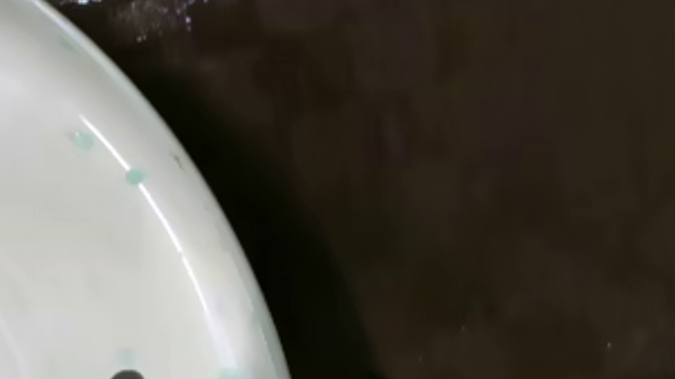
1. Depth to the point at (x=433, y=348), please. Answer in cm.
Approximately 11.5 cm.
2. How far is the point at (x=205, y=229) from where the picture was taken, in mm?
I'd estimate 116 mm.
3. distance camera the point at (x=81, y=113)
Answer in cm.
The depth is 11.7 cm.
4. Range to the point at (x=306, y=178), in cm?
11.4 cm or so.
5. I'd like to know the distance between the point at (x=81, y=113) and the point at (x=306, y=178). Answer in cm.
I get 3.9 cm.
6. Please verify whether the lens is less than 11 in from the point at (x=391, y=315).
Yes
